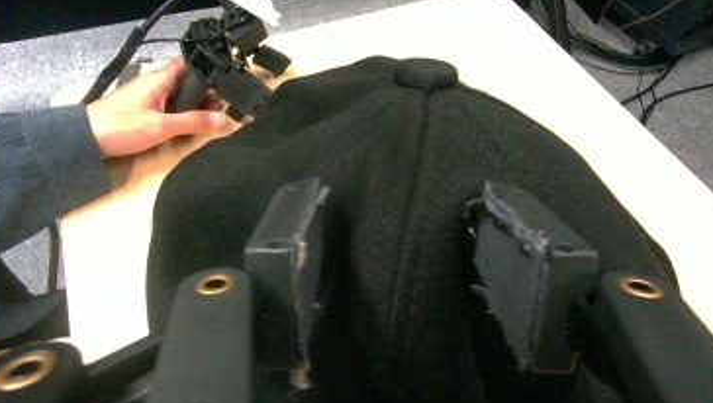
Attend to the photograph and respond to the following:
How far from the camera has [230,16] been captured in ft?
1.210

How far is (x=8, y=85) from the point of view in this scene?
4.115 feet

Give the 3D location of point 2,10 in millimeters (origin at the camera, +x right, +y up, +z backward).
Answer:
(-983, 532, -1172)

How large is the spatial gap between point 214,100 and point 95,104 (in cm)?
10.7

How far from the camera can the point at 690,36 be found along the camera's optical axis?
138.8 cm

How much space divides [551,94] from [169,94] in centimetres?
42.8

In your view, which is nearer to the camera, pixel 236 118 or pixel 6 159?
pixel 6 159

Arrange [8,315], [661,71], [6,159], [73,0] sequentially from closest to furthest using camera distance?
[6,159], [8,315], [73,0], [661,71]

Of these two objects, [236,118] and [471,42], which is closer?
[236,118]

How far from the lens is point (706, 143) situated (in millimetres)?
1291

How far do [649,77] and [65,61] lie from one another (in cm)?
191.3

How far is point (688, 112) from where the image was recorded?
1.363 meters

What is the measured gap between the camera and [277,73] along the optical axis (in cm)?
48.7

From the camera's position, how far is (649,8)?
1.366 meters

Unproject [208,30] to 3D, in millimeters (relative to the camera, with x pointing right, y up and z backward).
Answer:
(-131, 153, -375)

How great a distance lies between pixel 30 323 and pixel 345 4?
1.365m

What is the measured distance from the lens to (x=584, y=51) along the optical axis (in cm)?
150.8

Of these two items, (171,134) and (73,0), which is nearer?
(171,134)

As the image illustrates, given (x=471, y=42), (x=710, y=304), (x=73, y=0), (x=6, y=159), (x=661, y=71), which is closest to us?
(x=6, y=159)

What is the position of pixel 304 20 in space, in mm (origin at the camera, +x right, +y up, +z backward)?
(-175, 613, -1427)

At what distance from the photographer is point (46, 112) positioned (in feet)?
1.139

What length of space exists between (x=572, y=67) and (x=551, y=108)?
87mm

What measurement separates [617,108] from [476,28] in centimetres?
20.4
